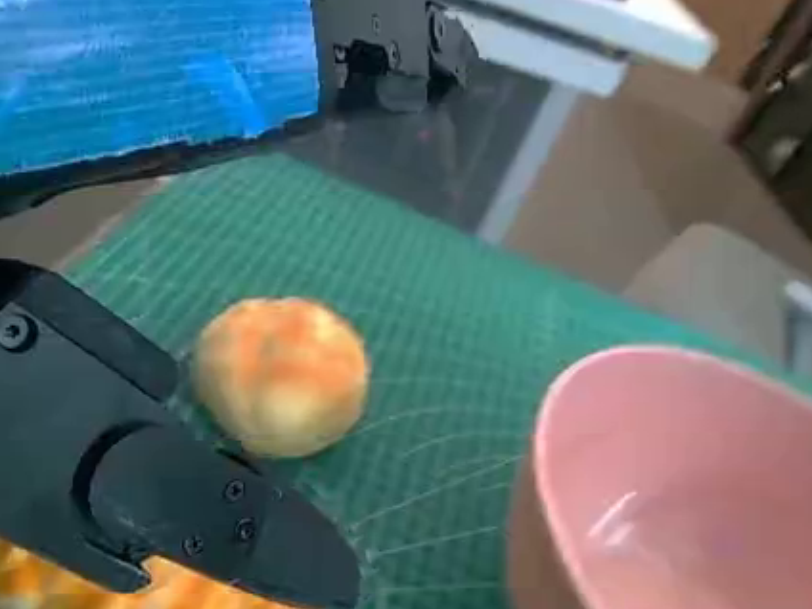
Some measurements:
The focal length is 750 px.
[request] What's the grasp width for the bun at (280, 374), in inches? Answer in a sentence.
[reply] The width of the bun at (280, 374) is 3.0 inches.
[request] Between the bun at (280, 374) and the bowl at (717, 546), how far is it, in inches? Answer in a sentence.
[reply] The real-world distance between the bowl at (717, 546) and the bun at (280, 374) is approximately 8.3 inches.
